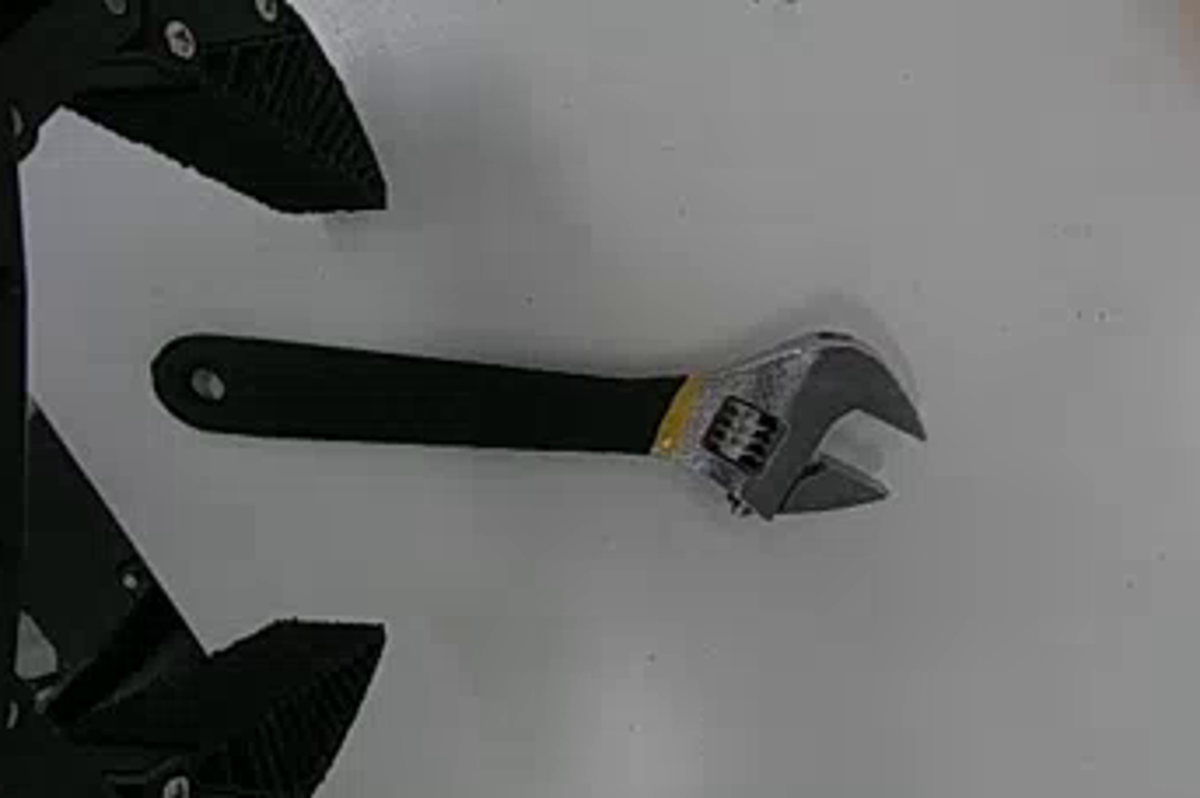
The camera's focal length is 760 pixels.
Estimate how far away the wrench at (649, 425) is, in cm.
19.4
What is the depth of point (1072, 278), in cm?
19.1
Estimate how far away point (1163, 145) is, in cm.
18.2
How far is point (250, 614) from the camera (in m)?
0.215
